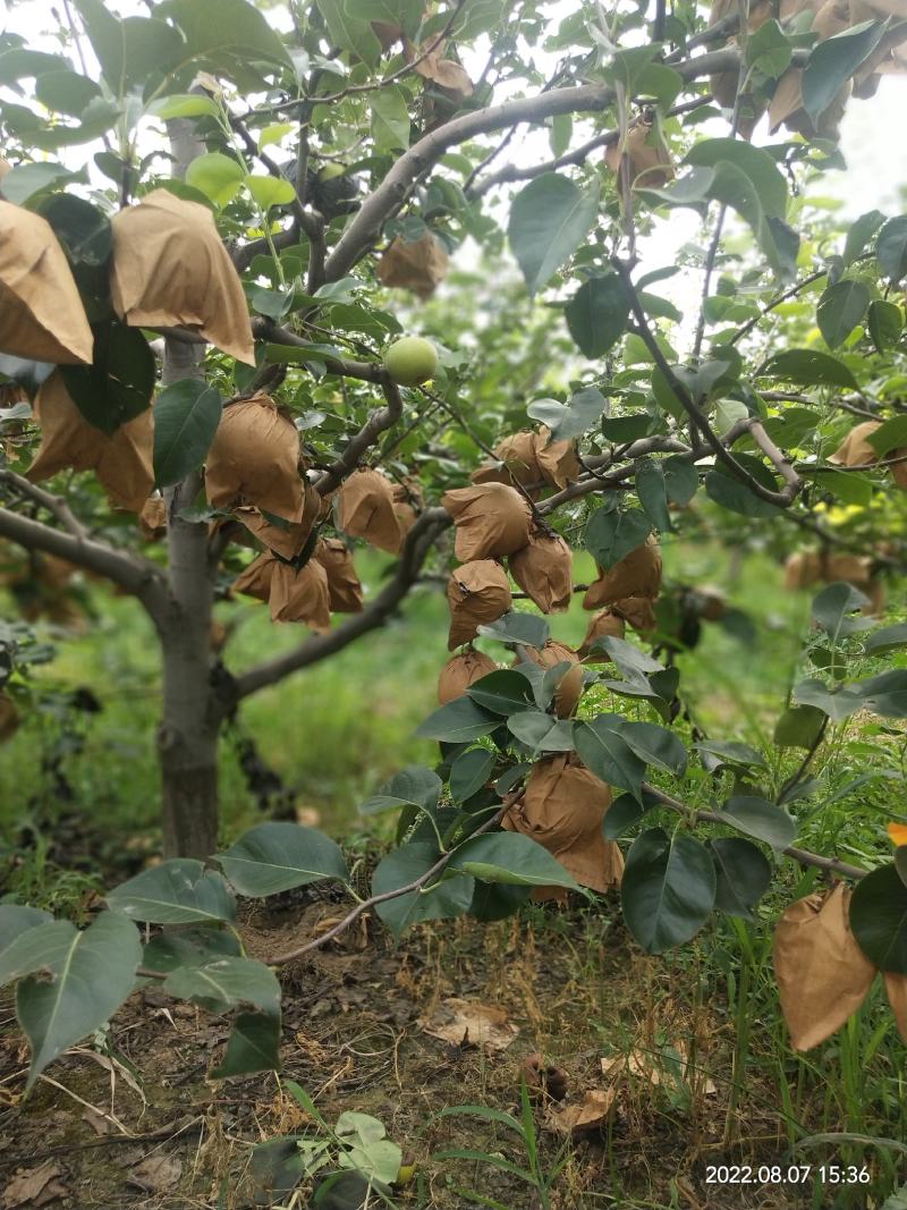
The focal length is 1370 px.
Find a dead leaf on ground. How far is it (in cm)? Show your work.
Pixel: (653, 1067)
Opposite edges: (601, 1062), (713, 1082)
Size in pixels = √((713 − 601)² + (1082 − 1062)²) = 114 px
Actual size ≈ 12.4 cm
Distance = focal length × actual size / size in pixels = 1370 × 12.4 / 114 = 149.0 cm
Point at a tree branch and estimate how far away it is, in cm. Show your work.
Pixel: (471, 130)
Opposite edges: (325, 265), (731, 48)
Size in pixels = √((731 − 325)² + (265 − 48)²) = 460 px
Actual size ≈ 51.5 cm
Distance = focal length × actual size / size in pixels = 1370 × 51.5 / 460 = 153.4 cm
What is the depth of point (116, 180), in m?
1.273
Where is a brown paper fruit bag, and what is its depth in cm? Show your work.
Pixel: (178, 273)
Opposite edges: (126, 206), (252, 364)
Size in pixels = √((252 − 126)² + (364 − 206)²) = 202 px
Actual size ≈ 17.6 cm
Distance = focal length × actual size / size in pixels = 1370 × 17.6 / 202 = 119.4 cm
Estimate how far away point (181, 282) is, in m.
1.194
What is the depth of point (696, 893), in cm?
126.4
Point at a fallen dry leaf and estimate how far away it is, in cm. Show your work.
Pixel: (471, 1025)
Opposite edges: (420, 1022), (518, 1032)
Size in pixels = √((518 − 420)² + (1032 − 1022)²) = 99 px
Actual size ≈ 11.7 cm
Distance = focal length × actual size / size in pixels = 1370 × 11.7 / 99 = 161.9 cm
